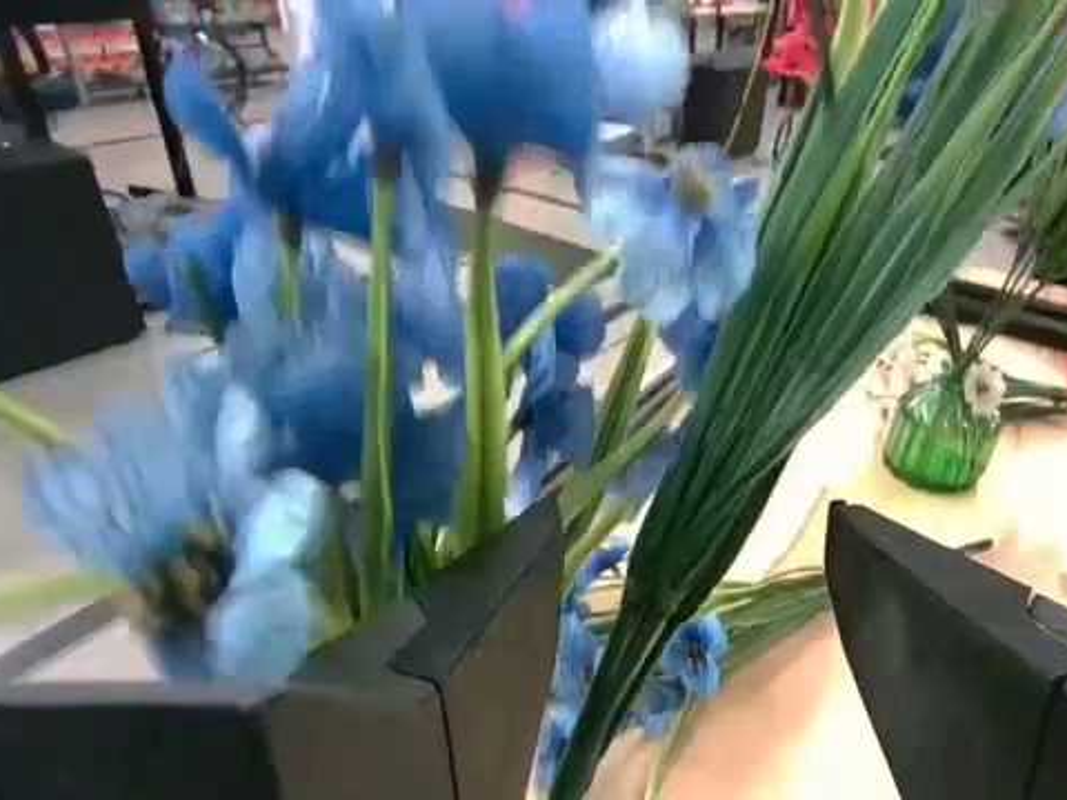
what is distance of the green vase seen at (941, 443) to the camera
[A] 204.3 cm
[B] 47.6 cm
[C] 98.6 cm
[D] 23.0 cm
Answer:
B
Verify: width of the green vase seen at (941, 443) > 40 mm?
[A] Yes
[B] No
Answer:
A
